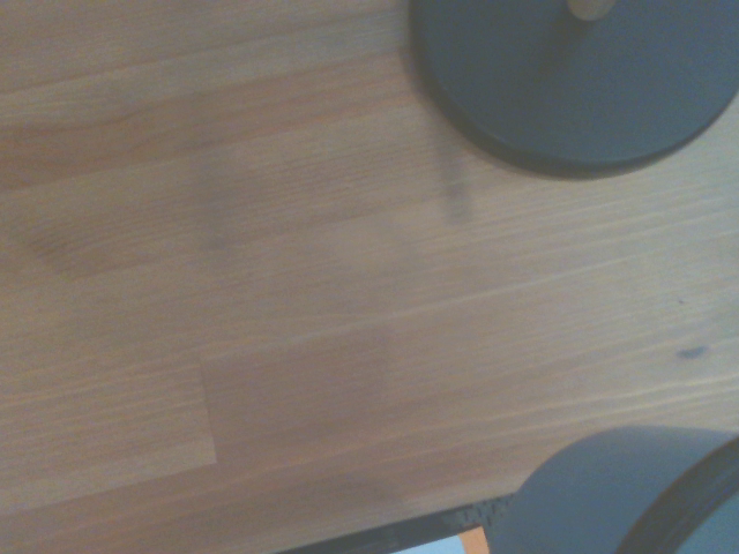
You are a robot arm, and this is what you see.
**What distance separates the point at (537, 31) from the camera?
(A) 61.9 centimeters (B) 124.2 centimeters (C) 30.8 centimeters (D) 15.4 centimeters**
(C)

**What depth does the camera see the point at (693, 129) at?
(A) 52.5 centimeters (B) 30.2 centimeters**
(B)

**How far away from the viewer does the point at (144, 140) sit?
(A) 44.4 centimeters (B) 22.2 centimeters (C) 31.4 centimeters (D) 15.7 centimeters**
(C)

**i need the depth for the point at (415, 82)
(A) 32.0 centimeters (B) 19.6 centimeters**
(A)

**Depth to the point at (547, 65), please.
(A) 19.0 centimeters (B) 30.6 centimeters**
(B)

**From this vantage point, how far off is the point at (467, 217)?
(A) 64.9 centimeters (B) 135.4 centimeters (C) 31.1 centimeters**
(C)

**how far away is the point at (454, 39) from the camera in this shot
(A) 14.1 centimeters (B) 30.7 centimeters (C) 66.8 centimeters (D) 145.2 centimeters**
(B)

